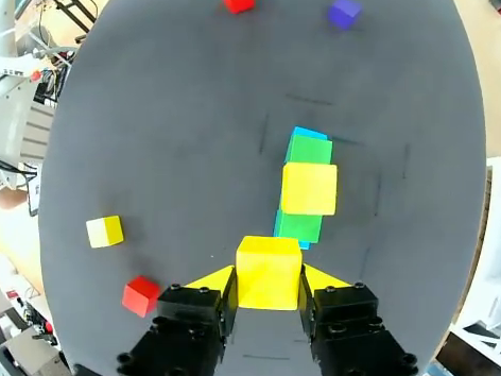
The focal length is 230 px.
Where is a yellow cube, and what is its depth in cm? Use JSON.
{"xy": [309, 184], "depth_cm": 13.1}
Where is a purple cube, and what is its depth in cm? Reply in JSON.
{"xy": [345, 9], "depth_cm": 19.6}
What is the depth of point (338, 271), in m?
0.22
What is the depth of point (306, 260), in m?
0.22
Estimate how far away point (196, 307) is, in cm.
6.1
